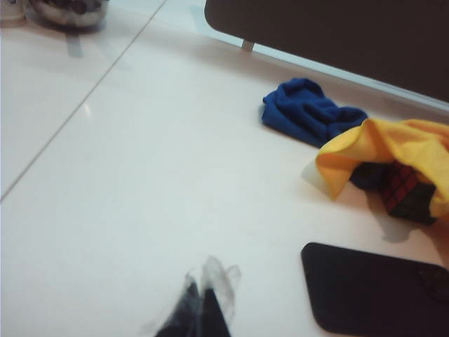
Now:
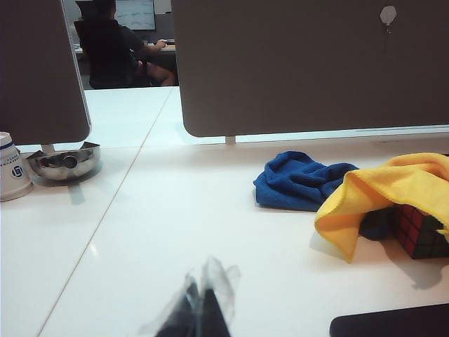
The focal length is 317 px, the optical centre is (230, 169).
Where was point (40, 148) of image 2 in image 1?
out of view
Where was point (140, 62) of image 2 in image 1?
out of view
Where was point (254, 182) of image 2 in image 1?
[264, 98]
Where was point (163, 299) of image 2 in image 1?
[154, 180]
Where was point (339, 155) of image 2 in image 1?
[349, 99]
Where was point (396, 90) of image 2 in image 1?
[430, 53]
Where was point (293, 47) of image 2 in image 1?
out of view
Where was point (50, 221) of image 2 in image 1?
[43, 65]
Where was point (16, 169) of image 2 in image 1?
out of view
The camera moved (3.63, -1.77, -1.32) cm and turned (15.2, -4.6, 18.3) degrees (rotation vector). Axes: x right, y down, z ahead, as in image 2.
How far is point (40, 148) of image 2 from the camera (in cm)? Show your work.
Same point in image 1: out of view, so can't triangulate
Depth ≈ 73.6 cm
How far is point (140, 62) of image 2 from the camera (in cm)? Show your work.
Same point in image 1: out of view, so can't triangulate
Depth ≈ 335.2 cm
